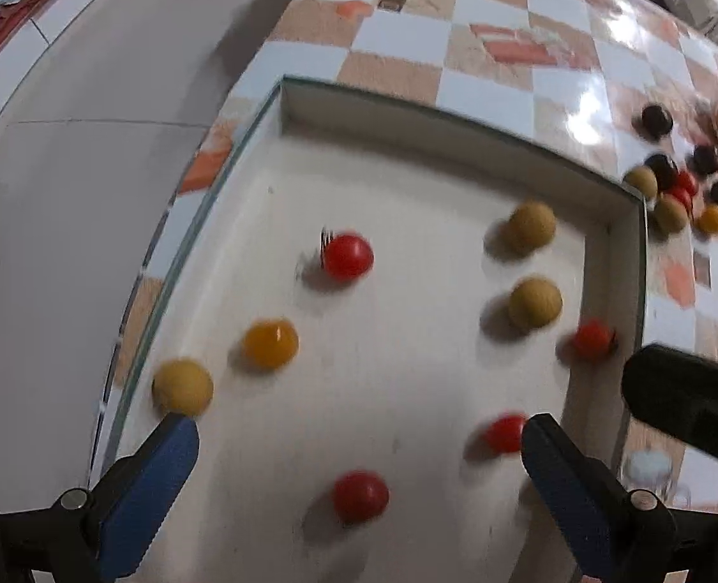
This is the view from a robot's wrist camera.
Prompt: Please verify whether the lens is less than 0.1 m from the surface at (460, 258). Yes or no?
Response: no

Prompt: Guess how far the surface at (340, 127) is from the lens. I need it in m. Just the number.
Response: 0.214

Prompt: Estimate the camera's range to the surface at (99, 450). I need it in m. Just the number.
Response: 0.165

